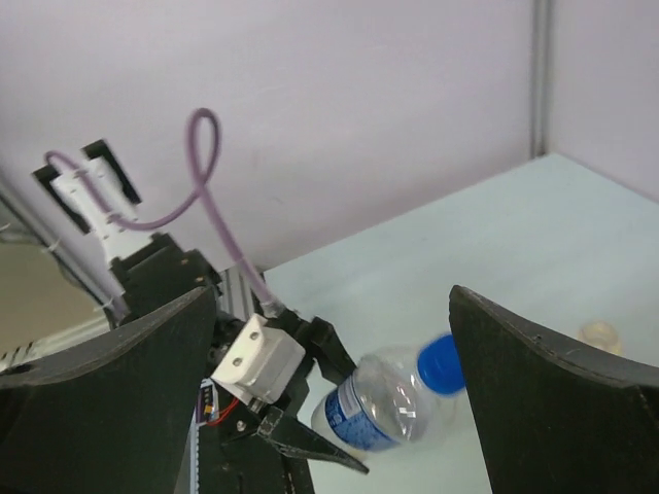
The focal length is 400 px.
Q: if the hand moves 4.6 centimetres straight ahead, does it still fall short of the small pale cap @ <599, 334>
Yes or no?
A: Yes.
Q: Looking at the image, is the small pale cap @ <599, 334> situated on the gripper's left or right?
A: Right, judging by the image.
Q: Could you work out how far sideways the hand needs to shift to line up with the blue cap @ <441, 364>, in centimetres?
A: Roughly 5.8 centimetres to the right for the blue cap @ <441, 364>.
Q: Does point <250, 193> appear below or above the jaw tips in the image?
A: In the image, point <250, 193> is above the jaw tips.
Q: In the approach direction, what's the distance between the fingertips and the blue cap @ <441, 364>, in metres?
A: I'd say 0.005 metres.
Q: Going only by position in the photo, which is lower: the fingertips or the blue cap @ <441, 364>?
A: In the photo, the blue cap @ <441, 364> appears lower than the fingertips.
